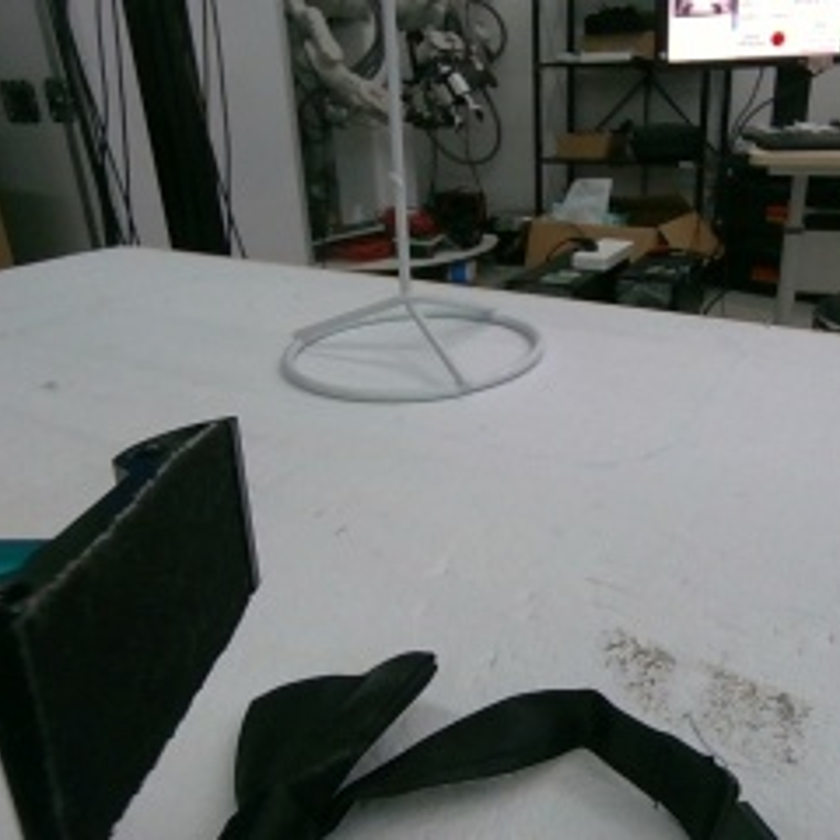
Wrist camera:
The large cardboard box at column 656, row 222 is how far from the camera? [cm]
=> Around 272.4 centimeters
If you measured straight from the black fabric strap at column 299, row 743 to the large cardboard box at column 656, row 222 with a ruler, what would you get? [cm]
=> Around 273.9 centimeters
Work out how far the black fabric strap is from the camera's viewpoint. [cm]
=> Around 15.5 centimeters
